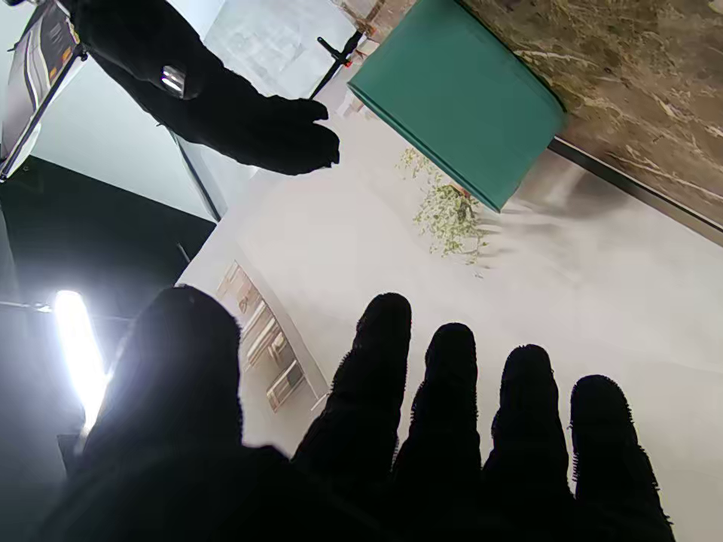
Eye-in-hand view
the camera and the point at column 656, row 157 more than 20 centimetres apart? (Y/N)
Y

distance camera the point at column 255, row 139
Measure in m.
About 0.310 metres from the camera.

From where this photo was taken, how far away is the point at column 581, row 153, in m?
Looks like 0.574 metres.

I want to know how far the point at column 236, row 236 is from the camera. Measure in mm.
It's roughly 1261 millimetres from the lens.

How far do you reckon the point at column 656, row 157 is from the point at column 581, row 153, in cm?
My estimate is 17.3 centimetres.

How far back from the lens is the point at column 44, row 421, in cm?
That's 240.8 centimetres.

